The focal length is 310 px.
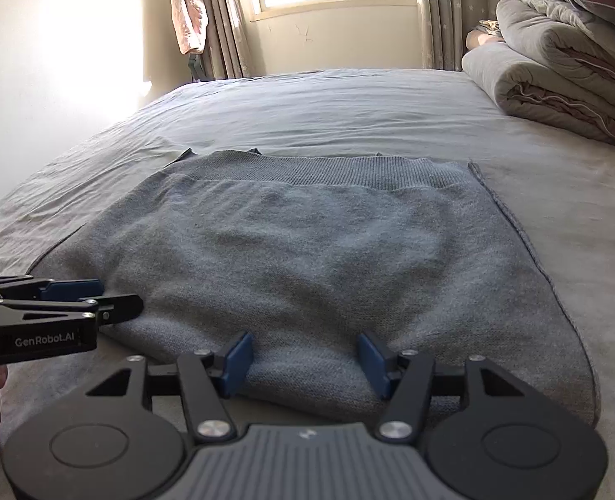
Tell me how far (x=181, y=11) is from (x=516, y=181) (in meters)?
2.467

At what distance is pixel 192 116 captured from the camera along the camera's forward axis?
2.452 ft

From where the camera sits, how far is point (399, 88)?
27.62 inches

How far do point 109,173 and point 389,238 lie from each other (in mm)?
502

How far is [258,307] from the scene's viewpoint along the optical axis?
175 millimetres

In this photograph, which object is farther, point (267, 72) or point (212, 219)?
point (267, 72)

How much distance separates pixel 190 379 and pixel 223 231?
0.566ft

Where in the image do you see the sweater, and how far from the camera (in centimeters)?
(311, 255), 20.6 centimeters

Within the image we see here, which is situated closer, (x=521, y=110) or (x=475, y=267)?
(x=475, y=267)

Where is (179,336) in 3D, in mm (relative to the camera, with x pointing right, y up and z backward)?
(-68, -46, -152)

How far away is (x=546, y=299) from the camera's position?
13.9 cm

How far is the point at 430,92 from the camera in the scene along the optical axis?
26.02 inches

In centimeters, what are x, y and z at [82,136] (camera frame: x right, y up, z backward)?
(-135.9, 70.6, -143.0)

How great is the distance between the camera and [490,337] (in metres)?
0.131

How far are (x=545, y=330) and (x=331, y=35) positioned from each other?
2.427 metres

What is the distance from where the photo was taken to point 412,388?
71 millimetres

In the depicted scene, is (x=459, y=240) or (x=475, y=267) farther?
(x=459, y=240)

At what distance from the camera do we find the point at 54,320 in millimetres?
106
